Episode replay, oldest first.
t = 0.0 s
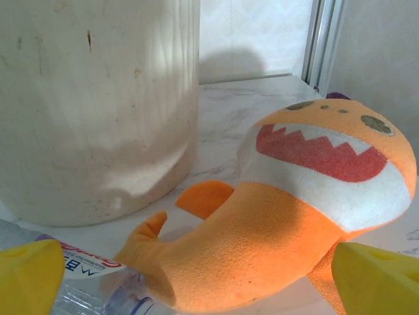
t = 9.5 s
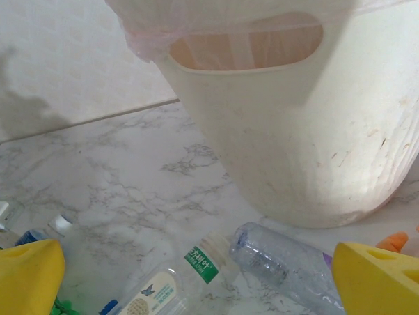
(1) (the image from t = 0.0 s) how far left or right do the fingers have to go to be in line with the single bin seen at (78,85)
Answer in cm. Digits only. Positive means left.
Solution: 7.2
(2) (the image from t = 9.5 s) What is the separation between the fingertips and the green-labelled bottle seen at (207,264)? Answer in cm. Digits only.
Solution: 22.6
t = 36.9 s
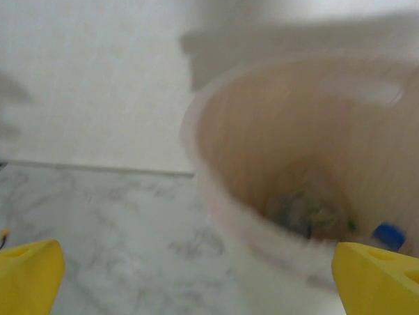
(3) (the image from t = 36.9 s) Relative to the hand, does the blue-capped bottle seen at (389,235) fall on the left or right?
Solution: right
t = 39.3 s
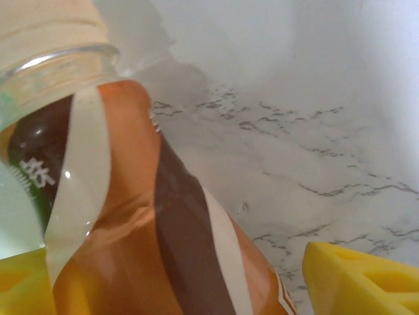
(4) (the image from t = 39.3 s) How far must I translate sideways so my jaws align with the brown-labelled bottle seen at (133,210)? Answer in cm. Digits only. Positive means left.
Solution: 1.3
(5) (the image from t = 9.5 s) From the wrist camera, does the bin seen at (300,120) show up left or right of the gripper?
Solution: right
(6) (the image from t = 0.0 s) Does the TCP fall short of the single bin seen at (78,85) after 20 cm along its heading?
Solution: nope
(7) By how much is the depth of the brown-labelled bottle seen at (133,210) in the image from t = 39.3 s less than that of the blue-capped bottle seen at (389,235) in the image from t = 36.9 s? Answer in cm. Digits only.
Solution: 29.9
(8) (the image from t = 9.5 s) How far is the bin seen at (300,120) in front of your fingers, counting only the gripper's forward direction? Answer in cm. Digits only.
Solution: 8.9
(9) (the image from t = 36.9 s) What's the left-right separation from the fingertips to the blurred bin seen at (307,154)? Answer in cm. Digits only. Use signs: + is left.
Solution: -16.2
